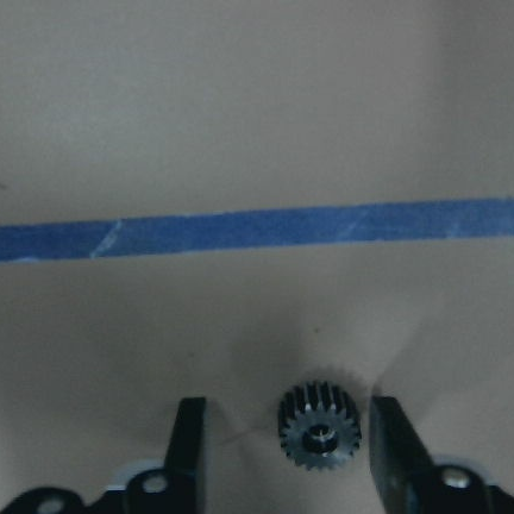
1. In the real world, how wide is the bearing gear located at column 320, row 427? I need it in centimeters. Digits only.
2.2
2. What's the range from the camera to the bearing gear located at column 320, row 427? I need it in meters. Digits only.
0.152
